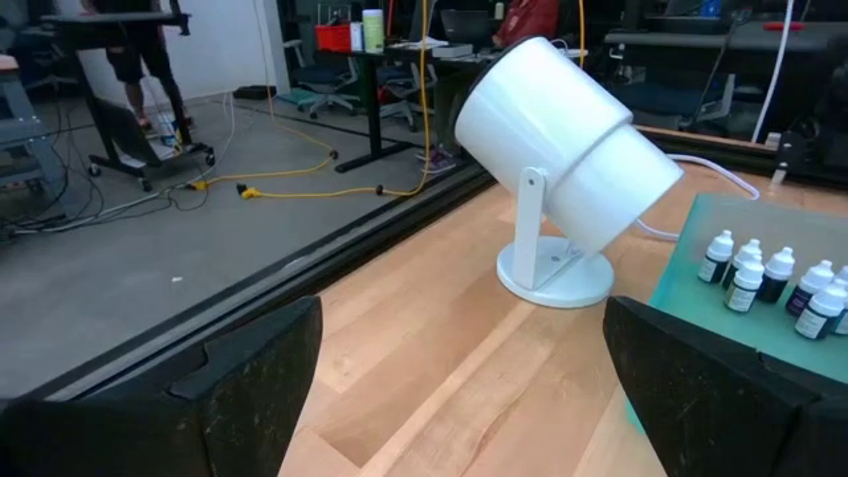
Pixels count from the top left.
1. To reach the white cylinder near 539,119, how far do I go left or right, up or down, forward or back (m)? Return JSON. Use signs: + is right and down and forward.
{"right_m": 0.068, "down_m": -0.034, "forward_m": 0.217}
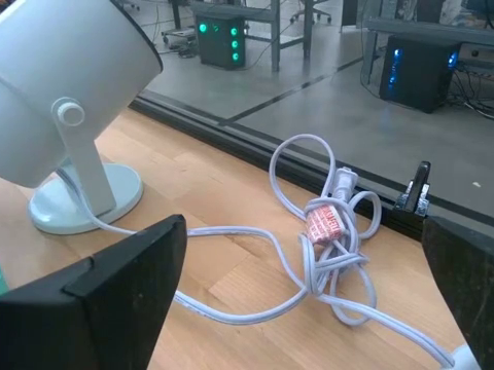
2. To reach the white lamp near 63,62, how far do I go left or right, up or down, forward or back (m)? Return JSON. Positive means right and down and forward.
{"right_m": -0.162, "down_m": -0.056, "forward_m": 0.159}
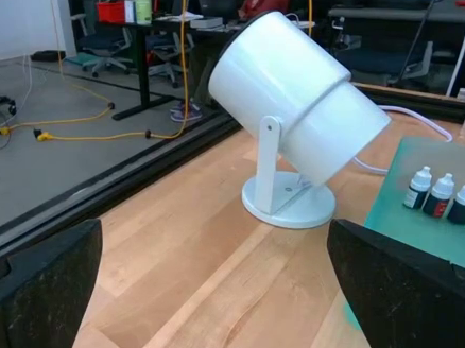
3. To reach the white cylinder near 276,77, how far do I go left or right, up or down, forward or back (m)? Return JSON. Positive means right and down and forward.
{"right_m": 0.068, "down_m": -0.034, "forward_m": 0.217}
